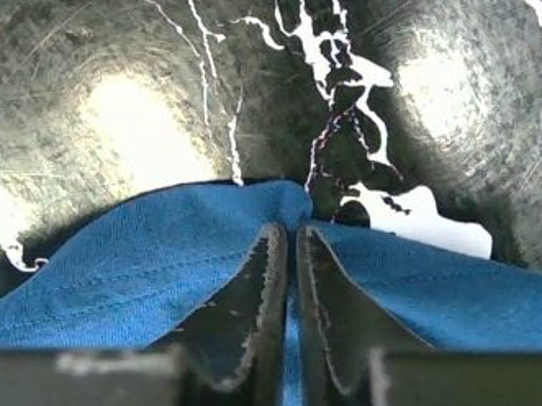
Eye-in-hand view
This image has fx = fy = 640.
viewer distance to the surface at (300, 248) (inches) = 5.2
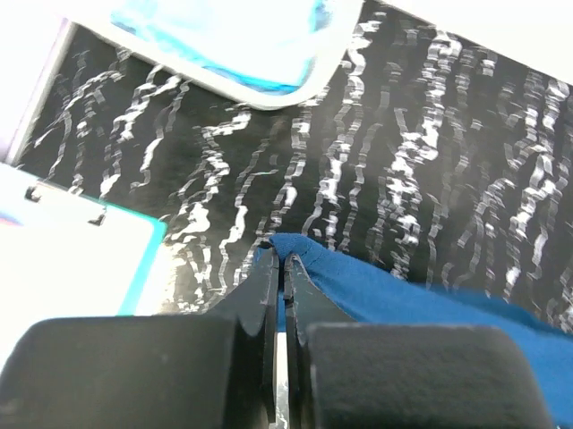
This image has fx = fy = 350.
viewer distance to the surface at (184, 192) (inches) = 18.5
